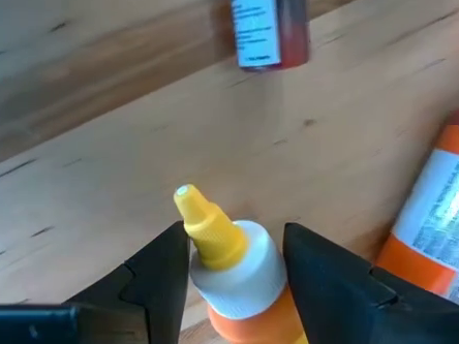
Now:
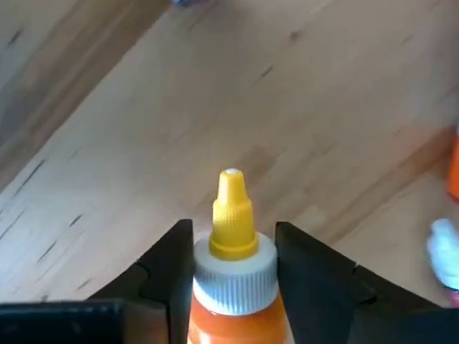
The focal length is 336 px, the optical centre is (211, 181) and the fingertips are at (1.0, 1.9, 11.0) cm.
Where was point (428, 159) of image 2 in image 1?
[364, 245]
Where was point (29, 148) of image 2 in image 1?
[21, 142]
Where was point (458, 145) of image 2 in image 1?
[389, 241]
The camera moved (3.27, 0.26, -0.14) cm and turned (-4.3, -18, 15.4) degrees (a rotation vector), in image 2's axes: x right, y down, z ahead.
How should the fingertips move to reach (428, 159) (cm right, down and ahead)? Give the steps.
Match in image 1: (364, 245)
Lens distortion: small
With the camera's turn undone = (364, 245) rotated by (4.3, 18, -15.4) degrees = (527, 162)
Disparity in x = 527 - 428 = 99 px
Pixels from centre = 527 - 211 = 316 px
Depth = (focal length · move right - pixels from centre · move ahead) / disparity = (336 · 3.27 - 316 · (-0.14)) / 99 = (1098.72 - (-44.24)) / 99 = 1142.96 / 99 = 11.5 cm
Right of the camera = (x - centre x) · depth / focal length = (428 - 211) · 11.5 / 336 = 7.4 cm
Down from the camera = (y - centre y) · depth / focal length = (159 - 181) · 11.5 / 336 = -0.8 cm
Offset = (right, down, depth) - fingertips = (7.4, -0.8, 11.5) - (1.0, 1.9, 11.0) = (6.4, -2.7, 0.5) cm
Between the fingers? no
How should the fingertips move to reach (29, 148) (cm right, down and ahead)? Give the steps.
Match in image 1: (21, 142)
Lens distortion: small
With the camera's turn undone = (21, 142) rotated by (4.3, 18, -15.4) degrees = (135, 156)
Disparity in x = 135 - 29 = 106 px
Pixels from centre = 135 - 211 = -76 px
Depth = (focal length · move right - pixels from centre · move ahead) / disparity = (336 · 3.27 - (-76) · (-0.14)) / 106 = (1098.72 - 10.64) / 106 = 1088.08 / 106 = 10.3 cm
Right of the camera = (x - centre x) · depth / focal length = (29 - 211) · 10.3 / 336 = -5.6 cm
Down from the camera = (y - centre y) · depth / focal length = (148 - 181) · 10.3 / 336 = -1.0 cm
Offset = (right, down, depth) - fingertips = (-5.6, -1.0, 10.3) - (1.0, 1.9, 11.0) = (-6.6, -2.9, -0.7) cm
Between the fingers? no
